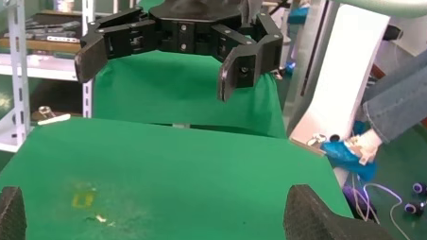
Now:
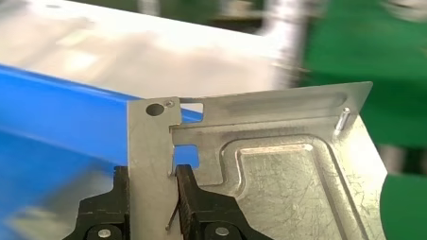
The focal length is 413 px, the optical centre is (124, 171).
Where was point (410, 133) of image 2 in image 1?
[190, 110]
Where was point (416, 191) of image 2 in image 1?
[149, 131]
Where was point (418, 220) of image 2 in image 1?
[142, 150]
